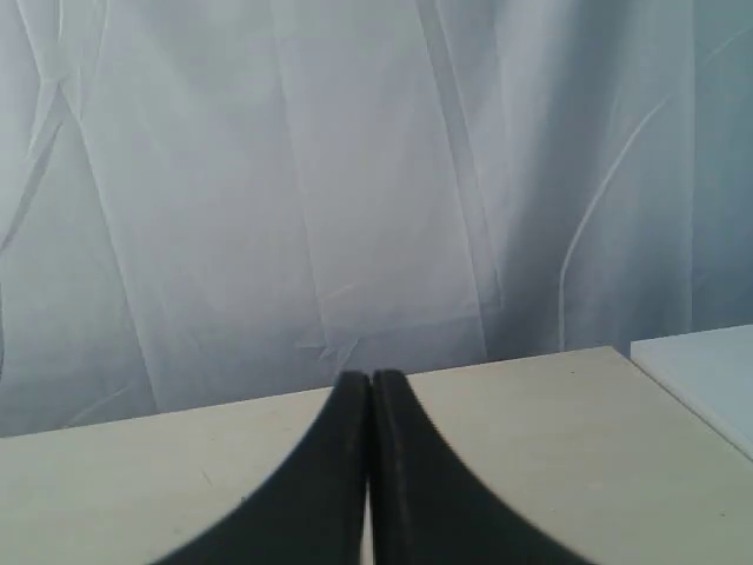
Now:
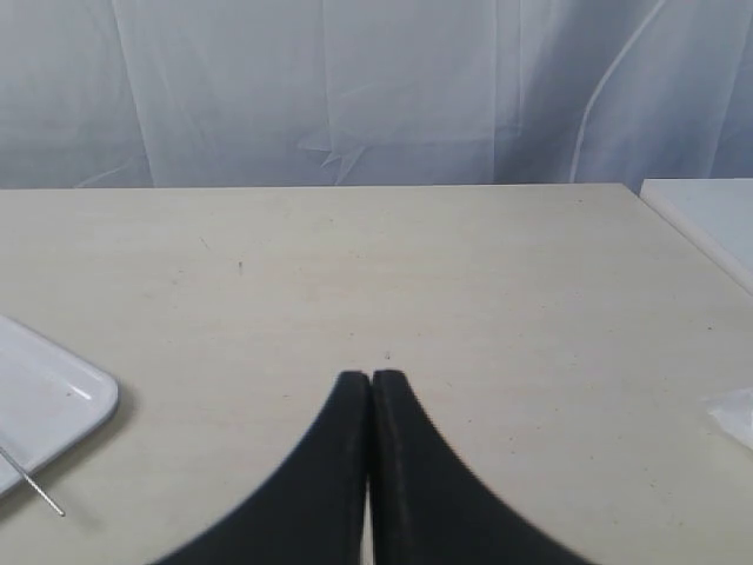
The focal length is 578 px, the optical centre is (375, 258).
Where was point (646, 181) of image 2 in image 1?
[633, 344]
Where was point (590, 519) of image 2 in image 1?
out of view
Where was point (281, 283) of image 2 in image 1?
hidden
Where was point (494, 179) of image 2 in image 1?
[486, 356]
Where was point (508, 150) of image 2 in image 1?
[495, 322]
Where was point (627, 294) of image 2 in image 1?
[638, 483]
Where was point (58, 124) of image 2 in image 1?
[61, 356]
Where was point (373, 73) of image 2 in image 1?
[357, 271]
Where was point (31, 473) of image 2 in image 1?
out of view
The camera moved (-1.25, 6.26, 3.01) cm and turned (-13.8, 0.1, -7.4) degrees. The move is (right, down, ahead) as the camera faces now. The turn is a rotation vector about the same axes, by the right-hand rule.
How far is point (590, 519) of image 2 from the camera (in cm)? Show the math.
In image 1: out of view, so can't triangulate
Depth ≈ 30.9 cm
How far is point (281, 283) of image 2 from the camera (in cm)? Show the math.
In image 1: hidden, so can't triangulate
Depth ≈ 50.2 cm
